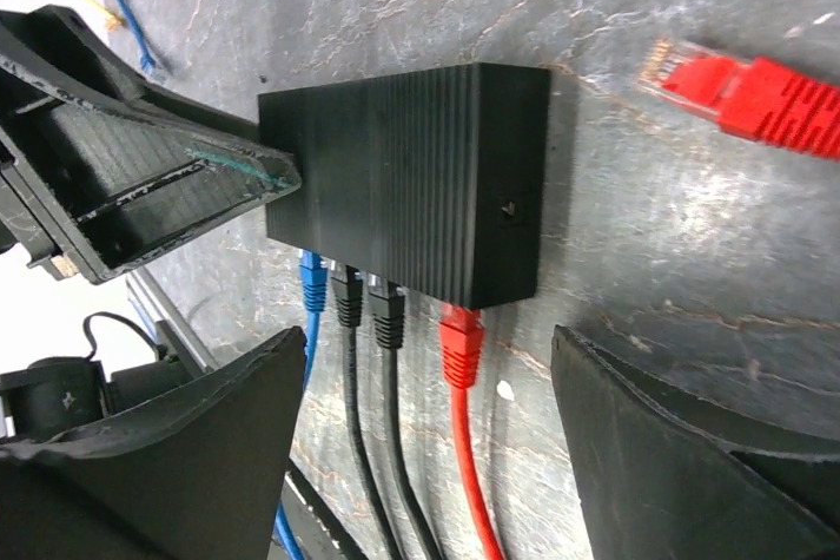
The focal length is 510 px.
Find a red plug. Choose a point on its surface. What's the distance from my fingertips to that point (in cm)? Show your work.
Where the fingertips would meet: pixel (428, 337), depth ≈ 14.9 cm
Red plug: pixel (773, 106), depth ≈ 9.3 cm
Forward = object depth - fingertip depth = 9.3 - 14.9 = -5.6 cm
Right of the fingertips ≈ 6.4 cm
Down from the fingertips ≈ -4.9 cm
Total distance = sqrt(forward^2 + right^2 + down^2) = sqrt((-5.6)^2 + 6.4^2 + (-4.9)^2) = 9.8 cm
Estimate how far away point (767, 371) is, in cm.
11.1
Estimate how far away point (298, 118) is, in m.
0.20
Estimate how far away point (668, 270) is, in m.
0.12
